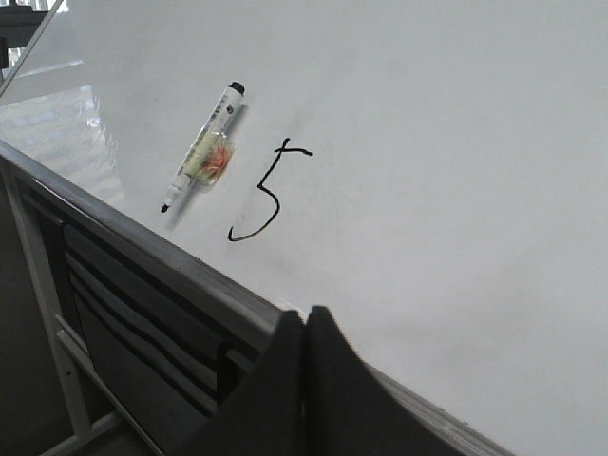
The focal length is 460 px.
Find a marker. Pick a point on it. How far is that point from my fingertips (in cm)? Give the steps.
Where the fingertips would meet: at (310, 344), depth ~ 11.7 cm
Marker: at (231, 99), depth ~ 41.8 cm
Forward = object depth - fingertip depth = 41.8 - 11.7 = 30.1 cm
Right of the fingertips ~ -6.9 cm
Down from the fingertips ~ -13.8 cm
Straight-line distance = sqrt(forward**2 + right**2 + down**2) = sqrt(30.1**2 + (-6.9)**2 + (-13.8)**2) = 33.8 cm
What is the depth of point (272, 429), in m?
0.066
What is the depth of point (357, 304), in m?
0.302
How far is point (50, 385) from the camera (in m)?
1.097
